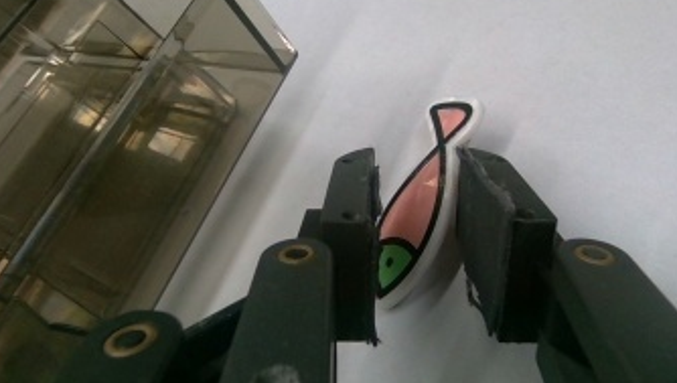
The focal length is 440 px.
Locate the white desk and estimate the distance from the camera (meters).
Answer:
(603, 59), 0.110 meters

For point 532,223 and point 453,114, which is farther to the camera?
point 453,114

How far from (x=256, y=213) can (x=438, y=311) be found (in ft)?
0.231

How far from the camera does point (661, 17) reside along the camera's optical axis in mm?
107

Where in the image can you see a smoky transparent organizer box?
(114, 140)

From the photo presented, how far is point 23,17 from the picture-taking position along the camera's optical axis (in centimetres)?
12.0

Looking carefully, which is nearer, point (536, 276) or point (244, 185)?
point (536, 276)

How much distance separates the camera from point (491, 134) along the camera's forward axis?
0.376 feet

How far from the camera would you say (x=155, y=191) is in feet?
0.303

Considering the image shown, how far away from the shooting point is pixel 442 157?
0.099 metres

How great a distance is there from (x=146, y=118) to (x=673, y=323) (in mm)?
91

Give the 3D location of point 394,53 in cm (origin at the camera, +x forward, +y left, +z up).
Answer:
(15.0, -1.9, 4.8)

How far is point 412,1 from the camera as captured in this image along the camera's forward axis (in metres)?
0.158

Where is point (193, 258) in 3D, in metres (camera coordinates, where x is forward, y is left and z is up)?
(0.151, 0.048, -0.022)

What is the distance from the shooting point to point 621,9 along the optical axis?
0.114m

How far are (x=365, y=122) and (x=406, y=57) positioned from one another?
27mm

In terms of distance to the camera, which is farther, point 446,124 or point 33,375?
point 446,124

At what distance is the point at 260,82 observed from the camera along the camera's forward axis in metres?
0.107

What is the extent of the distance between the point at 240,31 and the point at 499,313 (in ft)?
0.259
